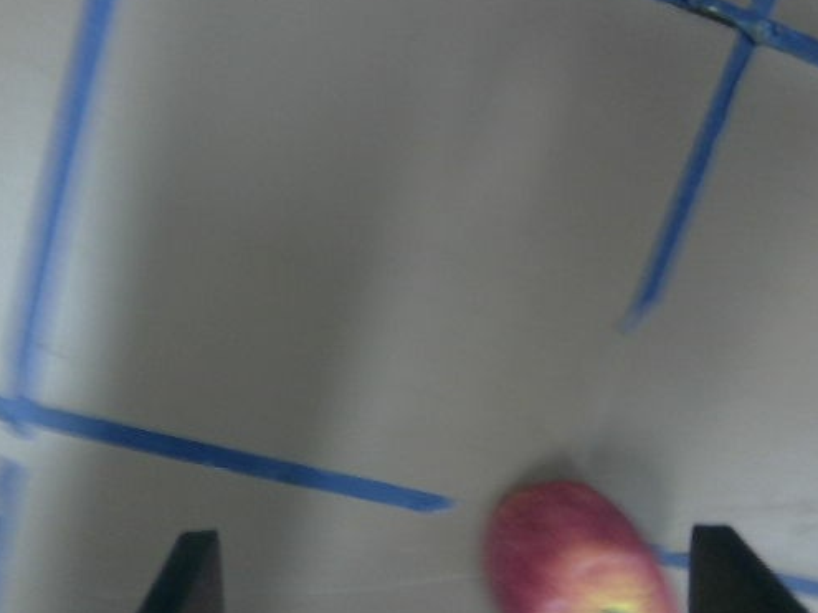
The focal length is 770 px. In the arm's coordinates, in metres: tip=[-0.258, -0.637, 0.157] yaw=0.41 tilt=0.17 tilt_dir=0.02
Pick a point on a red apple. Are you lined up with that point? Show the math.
Red apple: pixel (579, 587)
Spot straight below the gripper: (361, 337)
Error right in the picture ≈ 0.074 m
Error up in the picture ≈ -0.088 m
Picture right, in the arm's axes = (cos(yaw), sin(yaw)) = (cos(0.41), sin(0.41)) = (0.917, 0.399)
Picture up, in the arm's axes = (-sin(yaw), cos(yaw)) = (-0.399, 0.917)
Move = error right × picture right + error up × picture up = 0.074 × (0.917, 0.399) + (-0.088) × (-0.399, 0.917) = (0.103, -0.051) m
Target = tip + move = (-0.258, -0.637) + (0.103, -0.051) = (-0.155, -0.688) m
Length of the move = √(0.103² + (-0.051)²) = 0.115 m
Lined up (within 0.02 m)? 0.115 ≥ 0.02, so no
